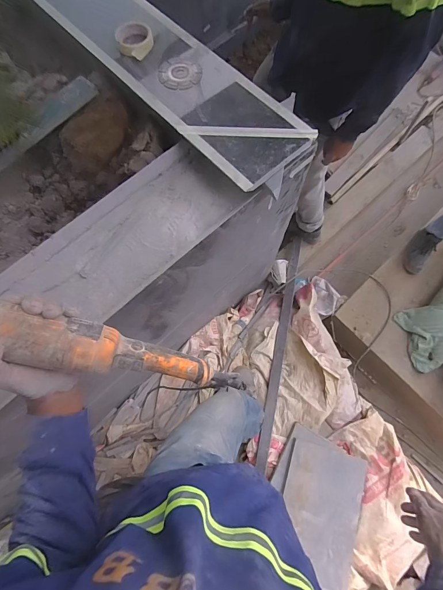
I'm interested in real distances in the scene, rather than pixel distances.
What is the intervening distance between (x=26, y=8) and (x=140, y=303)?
90.8 cm

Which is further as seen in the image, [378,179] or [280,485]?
[378,179]

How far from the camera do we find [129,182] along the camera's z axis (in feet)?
2.41

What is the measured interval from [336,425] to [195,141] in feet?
4.03

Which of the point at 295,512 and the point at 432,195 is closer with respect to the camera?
the point at 295,512

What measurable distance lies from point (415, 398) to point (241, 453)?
92.8cm

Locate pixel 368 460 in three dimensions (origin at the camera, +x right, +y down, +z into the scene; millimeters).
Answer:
(609, 685, 1320)

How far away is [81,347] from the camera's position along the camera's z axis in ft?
1.19

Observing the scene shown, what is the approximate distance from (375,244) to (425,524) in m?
1.60

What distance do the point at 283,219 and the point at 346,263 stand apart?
37.92 inches

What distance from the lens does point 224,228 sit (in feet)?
2.32

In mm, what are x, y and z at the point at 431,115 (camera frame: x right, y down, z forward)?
(1173, -999, 1777)

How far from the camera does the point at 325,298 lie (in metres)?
1.70

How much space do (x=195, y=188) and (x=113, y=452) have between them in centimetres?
106.3

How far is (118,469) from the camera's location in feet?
4.04

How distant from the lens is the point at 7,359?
34.8 cm

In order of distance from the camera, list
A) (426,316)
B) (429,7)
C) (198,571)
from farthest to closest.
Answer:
(426,316), (429,7), (198,571)

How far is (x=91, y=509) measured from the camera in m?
0.38

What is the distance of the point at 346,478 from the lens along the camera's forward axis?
4.273ft

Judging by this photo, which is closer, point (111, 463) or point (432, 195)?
point (111, 463)

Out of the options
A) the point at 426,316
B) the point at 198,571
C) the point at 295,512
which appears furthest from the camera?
the point at 426,316

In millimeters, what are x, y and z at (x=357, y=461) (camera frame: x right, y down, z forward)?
(563, 690, 1319)

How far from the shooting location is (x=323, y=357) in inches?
52.07
